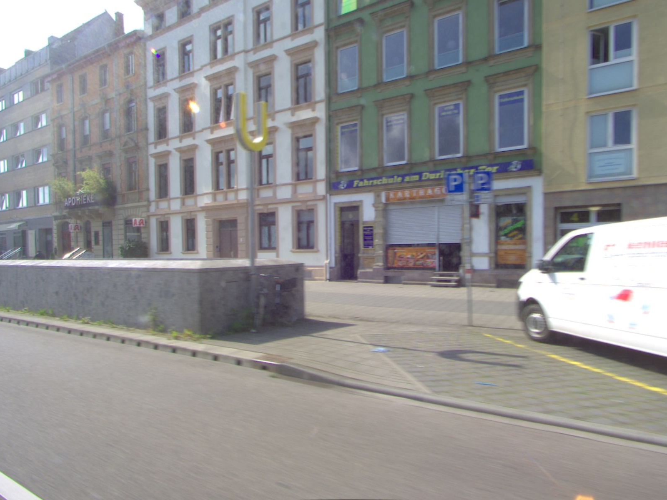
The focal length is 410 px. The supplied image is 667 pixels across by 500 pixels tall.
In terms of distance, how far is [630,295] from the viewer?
4.82 meters

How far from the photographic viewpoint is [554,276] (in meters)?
6.12

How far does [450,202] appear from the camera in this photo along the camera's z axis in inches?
346

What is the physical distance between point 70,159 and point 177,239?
14433 mm

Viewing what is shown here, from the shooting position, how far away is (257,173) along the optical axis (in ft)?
75.9

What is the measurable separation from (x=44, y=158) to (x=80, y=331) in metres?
34.3

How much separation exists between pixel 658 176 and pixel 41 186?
42.7 m

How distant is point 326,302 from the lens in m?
13.2

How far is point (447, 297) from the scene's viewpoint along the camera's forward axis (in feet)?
43.5

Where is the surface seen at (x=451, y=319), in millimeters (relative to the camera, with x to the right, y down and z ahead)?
(2857, 1614, 9780)

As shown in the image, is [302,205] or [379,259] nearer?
[379,259]

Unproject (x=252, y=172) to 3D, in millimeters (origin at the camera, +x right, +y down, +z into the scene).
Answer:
(-4395, -4048, 22564)

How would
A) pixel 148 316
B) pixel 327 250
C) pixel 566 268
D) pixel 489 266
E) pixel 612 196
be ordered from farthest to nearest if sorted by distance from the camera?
pixel 327 250 → pixel 489 266 → pixel 612 196 → pixel 148 316 → pixel 566 268

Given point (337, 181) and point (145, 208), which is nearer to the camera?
point (337, 181)

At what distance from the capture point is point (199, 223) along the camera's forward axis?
2425 centimetres

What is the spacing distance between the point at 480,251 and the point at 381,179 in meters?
5.16

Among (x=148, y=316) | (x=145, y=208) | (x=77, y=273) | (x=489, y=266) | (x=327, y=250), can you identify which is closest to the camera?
(x=148, y=316)

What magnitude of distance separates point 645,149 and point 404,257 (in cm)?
905

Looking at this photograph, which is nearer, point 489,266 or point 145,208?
point 489,266

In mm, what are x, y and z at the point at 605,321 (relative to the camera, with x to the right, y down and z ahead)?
(3521, 891, 5149)

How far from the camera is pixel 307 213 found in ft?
65.9

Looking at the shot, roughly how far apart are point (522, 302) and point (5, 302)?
13.7 meters

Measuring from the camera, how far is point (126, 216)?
28815 millimetres
